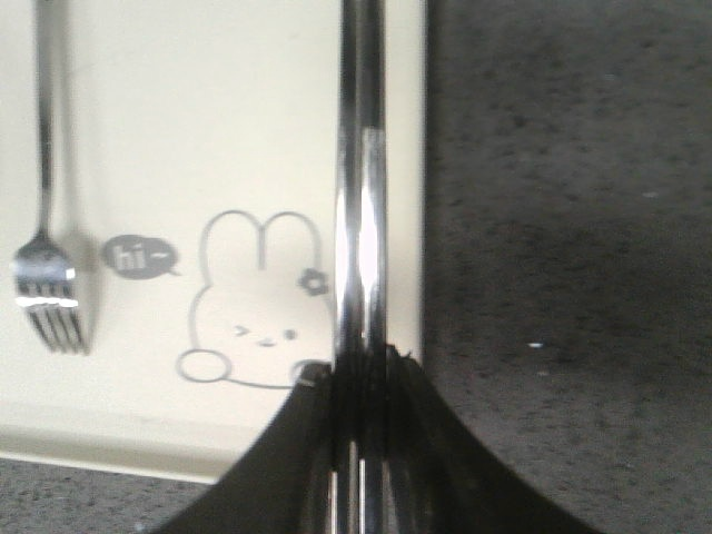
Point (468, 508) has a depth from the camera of 6 centimetres.
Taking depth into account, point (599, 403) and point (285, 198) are 14 centimetres apart.
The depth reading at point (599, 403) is 21 centimetres.
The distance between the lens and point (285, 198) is 21 centimetres.
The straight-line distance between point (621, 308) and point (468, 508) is 16 centimetres.
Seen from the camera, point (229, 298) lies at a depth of 22 centimetres.
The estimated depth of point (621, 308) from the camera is 20 centimetres.
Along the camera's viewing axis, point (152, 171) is 22 centimetres out.
